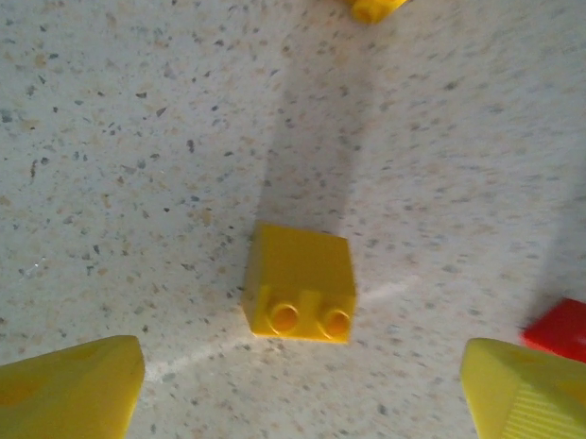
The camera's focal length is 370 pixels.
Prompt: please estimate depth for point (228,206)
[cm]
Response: 13.0 cm

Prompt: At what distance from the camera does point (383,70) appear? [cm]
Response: 13.9 cm

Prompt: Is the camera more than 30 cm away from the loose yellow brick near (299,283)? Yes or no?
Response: no

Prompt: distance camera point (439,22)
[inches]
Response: 5.6 in

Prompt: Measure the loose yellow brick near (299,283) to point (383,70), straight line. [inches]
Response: 3.4 in

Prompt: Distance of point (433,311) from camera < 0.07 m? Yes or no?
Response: no

